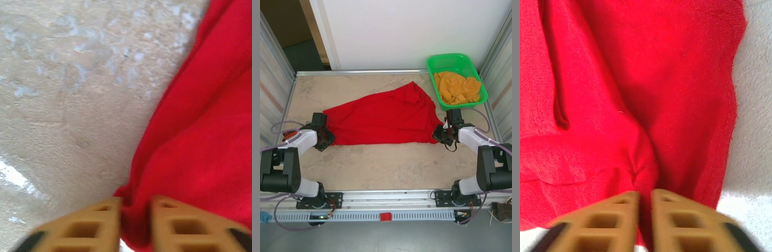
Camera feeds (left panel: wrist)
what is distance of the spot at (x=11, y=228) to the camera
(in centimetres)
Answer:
9.4 cm.
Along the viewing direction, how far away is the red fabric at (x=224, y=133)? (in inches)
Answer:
3.7 in.
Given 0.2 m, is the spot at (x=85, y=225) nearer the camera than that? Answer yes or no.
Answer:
Yes.
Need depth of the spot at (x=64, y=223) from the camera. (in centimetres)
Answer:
7.0 cm.
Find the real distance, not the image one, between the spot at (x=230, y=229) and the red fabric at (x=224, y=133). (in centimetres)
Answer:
4.3 cm.
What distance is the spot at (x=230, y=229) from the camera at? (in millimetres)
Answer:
62 mm.
